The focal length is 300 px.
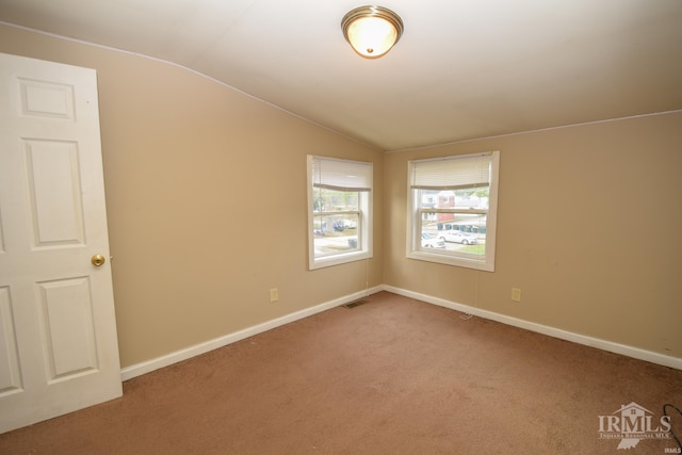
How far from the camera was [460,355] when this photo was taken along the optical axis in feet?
8.43

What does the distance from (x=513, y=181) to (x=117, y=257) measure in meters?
3.55

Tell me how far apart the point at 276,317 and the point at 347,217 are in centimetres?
152

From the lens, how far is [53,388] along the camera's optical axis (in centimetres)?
185

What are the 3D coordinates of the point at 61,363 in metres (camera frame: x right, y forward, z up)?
(-1.75, 1.86, -0.85)

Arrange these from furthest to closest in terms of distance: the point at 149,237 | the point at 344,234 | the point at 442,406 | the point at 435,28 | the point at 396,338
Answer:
the point at 344,234 > the point at 396,338 > the point at 149,237 > the point at 442,406 > the point at 435,28

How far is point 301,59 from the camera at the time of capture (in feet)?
6.77

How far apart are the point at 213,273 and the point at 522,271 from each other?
9.86 ft

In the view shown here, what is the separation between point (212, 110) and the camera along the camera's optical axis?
255 centimetres

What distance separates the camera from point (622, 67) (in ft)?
5.75

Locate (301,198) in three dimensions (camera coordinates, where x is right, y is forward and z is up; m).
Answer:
(-0.43, 3.23, 0.31)

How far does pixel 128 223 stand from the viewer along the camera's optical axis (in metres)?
2.20

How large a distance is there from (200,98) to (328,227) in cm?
189

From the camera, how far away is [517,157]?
2973 mm

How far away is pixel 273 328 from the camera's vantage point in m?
3.07

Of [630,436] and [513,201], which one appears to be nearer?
[630,436]

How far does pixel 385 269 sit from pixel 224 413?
2.84 meters

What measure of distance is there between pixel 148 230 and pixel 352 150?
2.36m

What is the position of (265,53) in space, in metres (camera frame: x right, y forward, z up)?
(-0.52, 2.05, 1.19)

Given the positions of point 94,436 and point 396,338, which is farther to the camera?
point 396,338

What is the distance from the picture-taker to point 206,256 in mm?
2598

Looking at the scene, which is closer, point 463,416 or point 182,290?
point 463,416

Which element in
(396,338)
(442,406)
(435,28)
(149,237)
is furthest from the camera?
(396,338)
